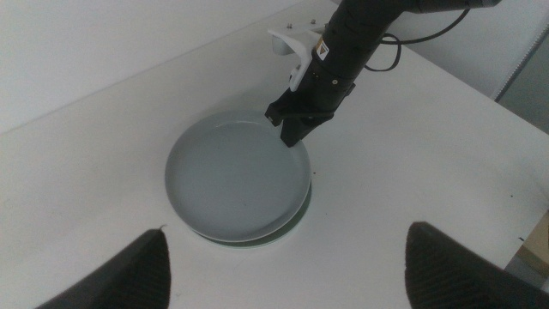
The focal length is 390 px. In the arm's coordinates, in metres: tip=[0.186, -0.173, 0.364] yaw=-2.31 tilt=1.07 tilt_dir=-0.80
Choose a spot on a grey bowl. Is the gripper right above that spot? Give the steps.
Grey bowl: at (232, 175)
Going straight down, the gripper lands: below the image
Error right in the image ≈ -0.033 m
Error up in the image ≈ 0.274 m
Image right, in the arm's axes = (cos(yaw), sin(yaw)) = (cos(-2.31), sin(-2.31)) = (-0.674, -0.739)
Image up, in the arm's axes = (-sin(yaw), cos(yaw)) = (0.739, -0.674)
Move = error right × image right + error up × image up = -0.033 × (-0.674, -0.739) + 0.274 × (0.739, -0.674) = (0.225, -0.160) m
New position = tip + move = (0.186, -0.173) + (0.225, -0.160) = (0.411, -0.333) m
Length of the move = √(0.225² + (-0.160)²) = 0.276 m
Lined up (within 0.02 m)? 0.276 ≥ 0.02, so no
